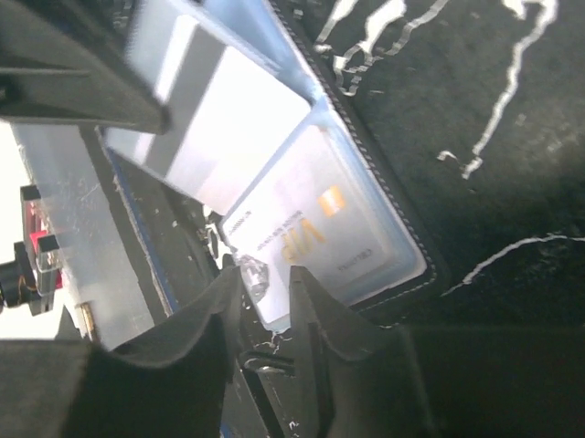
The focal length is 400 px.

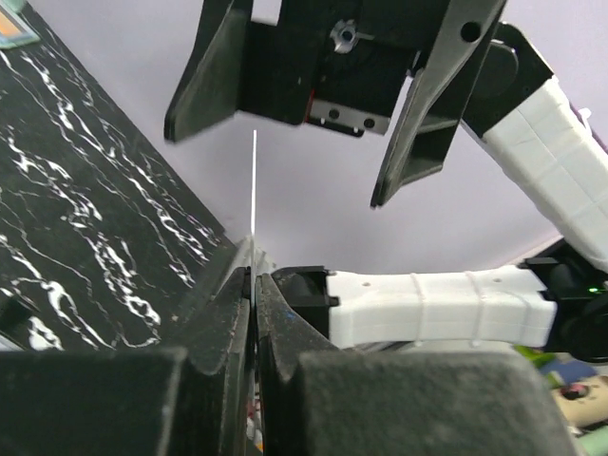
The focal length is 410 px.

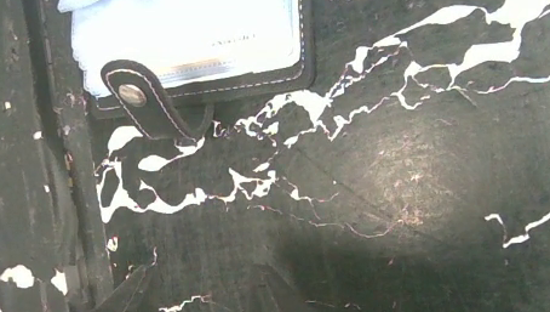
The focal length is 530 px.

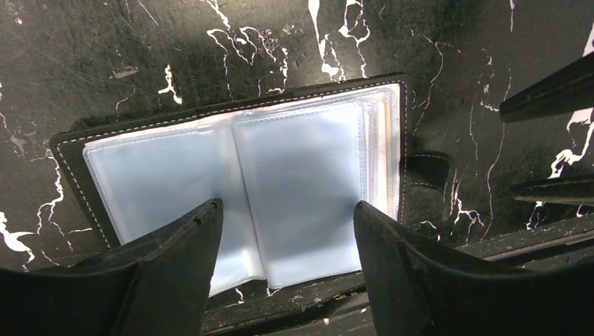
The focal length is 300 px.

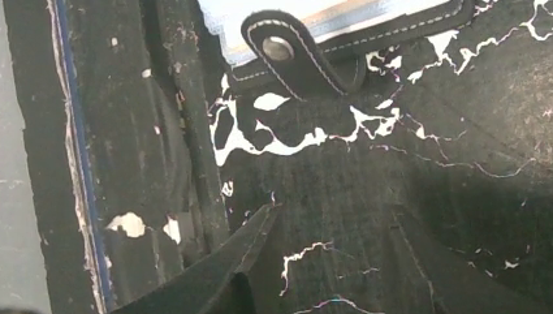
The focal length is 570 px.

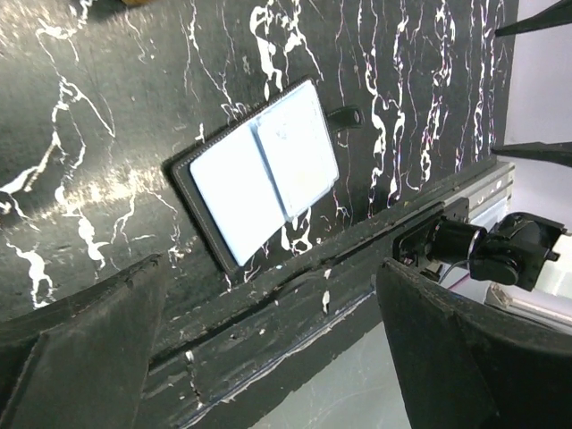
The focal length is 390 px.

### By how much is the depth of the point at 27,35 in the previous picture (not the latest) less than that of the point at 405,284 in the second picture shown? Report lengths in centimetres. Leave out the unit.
6.3

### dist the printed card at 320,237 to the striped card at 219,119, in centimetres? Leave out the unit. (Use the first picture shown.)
6.2

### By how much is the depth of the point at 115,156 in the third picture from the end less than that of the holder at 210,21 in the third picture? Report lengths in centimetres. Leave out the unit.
5.6

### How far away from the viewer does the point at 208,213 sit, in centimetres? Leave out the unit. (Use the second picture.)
63.3

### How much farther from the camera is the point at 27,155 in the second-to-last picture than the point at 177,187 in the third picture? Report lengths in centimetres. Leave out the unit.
13.7

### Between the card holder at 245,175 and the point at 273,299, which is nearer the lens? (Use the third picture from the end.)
card holder at 245,175

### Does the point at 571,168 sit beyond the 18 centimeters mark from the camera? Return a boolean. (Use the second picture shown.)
True

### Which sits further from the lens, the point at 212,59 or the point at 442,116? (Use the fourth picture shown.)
point at 442,116

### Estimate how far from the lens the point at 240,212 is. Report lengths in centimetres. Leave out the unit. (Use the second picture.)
68.2

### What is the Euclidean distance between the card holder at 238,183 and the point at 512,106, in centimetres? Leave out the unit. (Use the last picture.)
60.2

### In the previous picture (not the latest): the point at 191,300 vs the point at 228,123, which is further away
point at 228,123

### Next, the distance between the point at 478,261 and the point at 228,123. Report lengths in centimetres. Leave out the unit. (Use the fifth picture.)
11.4

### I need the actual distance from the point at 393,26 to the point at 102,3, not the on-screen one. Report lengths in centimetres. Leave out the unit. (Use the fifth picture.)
17.1

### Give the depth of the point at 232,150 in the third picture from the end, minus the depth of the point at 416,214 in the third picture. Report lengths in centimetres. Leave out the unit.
-3.0

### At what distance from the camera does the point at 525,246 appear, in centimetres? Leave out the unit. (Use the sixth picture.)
45.0

